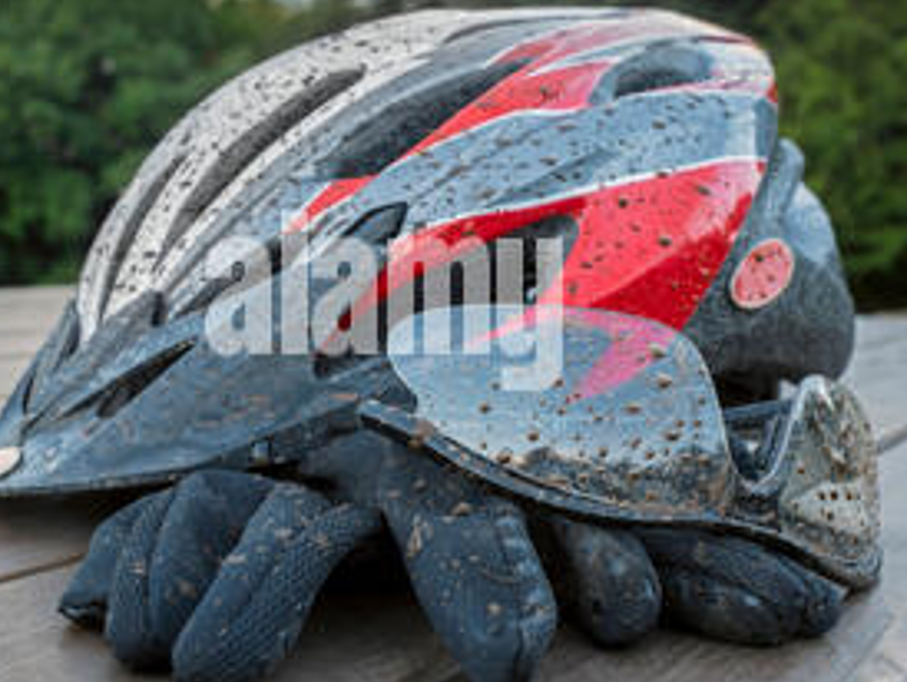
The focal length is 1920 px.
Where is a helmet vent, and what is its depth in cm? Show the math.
Position in the image: (412, 120)
Opposite edges: (332, 170), (524, 61)
Size in the image = sqrt((524 - 332)^2 + (170 - 61)^2) = 221 px
Real size ≈ 7.5 cm
Distance = focal length * real size / size in the image = 1920 * 7.5 / 221 = 65.2 cm
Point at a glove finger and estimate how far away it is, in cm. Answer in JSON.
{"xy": [266, 590], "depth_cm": 49.0}
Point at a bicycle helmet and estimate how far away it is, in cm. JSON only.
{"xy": [422, 196], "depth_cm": 61.0}
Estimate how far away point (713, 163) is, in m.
0.63
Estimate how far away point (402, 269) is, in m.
0.60
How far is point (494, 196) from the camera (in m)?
0.60
